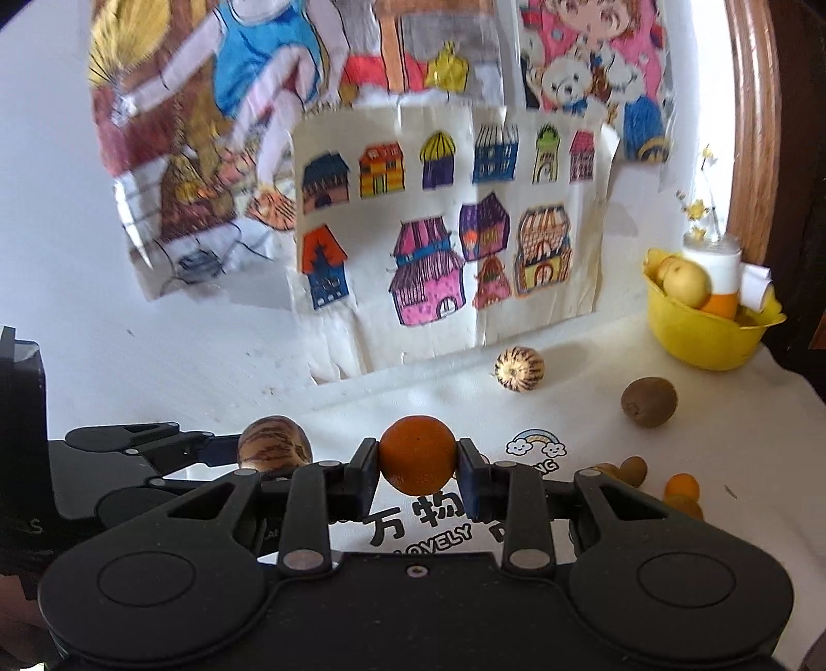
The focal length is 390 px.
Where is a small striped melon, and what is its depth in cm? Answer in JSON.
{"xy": [519, 369], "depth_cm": 39.4}
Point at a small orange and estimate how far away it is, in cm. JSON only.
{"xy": [418, 454], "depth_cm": 13.2}
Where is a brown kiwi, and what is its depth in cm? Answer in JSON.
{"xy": [648, 401], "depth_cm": 33.0}
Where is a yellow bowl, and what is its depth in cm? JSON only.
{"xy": [697, 336], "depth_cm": 36.3}
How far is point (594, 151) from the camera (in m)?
0.362
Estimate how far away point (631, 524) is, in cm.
6.2
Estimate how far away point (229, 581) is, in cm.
4.7
